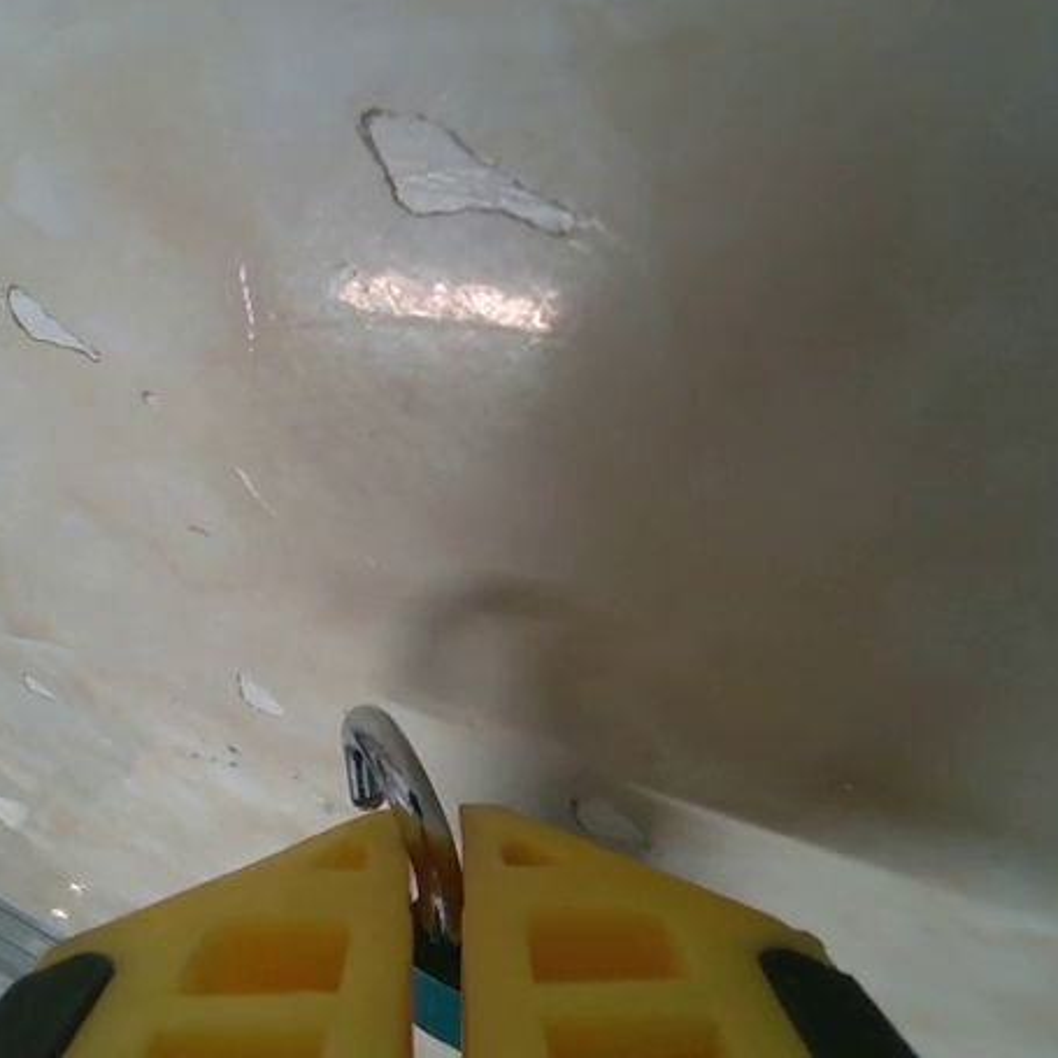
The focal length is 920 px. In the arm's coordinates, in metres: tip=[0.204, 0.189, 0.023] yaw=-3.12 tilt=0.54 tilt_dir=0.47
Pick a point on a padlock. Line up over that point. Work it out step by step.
Padlock: pixel (391, 782)
Going straight down, the gripper lands at: (495, 750)
Error right in the picture ≈ -0.005 m
Error up in the picture ≈ 0.008 m, ignoring height (the point only appears below the landing spot because of the viewpoint)
Picture right, in the arm's axes = (cos(yaw), sin(yaw)) = (cos(-3.12), sin(-3.12)) = (-1.000, -0.022)
Picture up, in the arm's axes = (-sin(yaw), cos(yaw)) = (0.022, -1.000)
Move = error right * picture right + error up * picture up = -0.005 * (-1.000, -0.022) + 0.008 * (0.022, -1.000) = (0.005, -0.008) m
Goal = tip + move = (0.204, 0.189) + (0.005, -0.008) = (0.209, 0.181) m
Distance to move = sqrt(0.005^2 + (-0.008)^2) = 0.009 m
Lined up to begin with (within 0.02 m)? 0.009 < 0.02, so yes
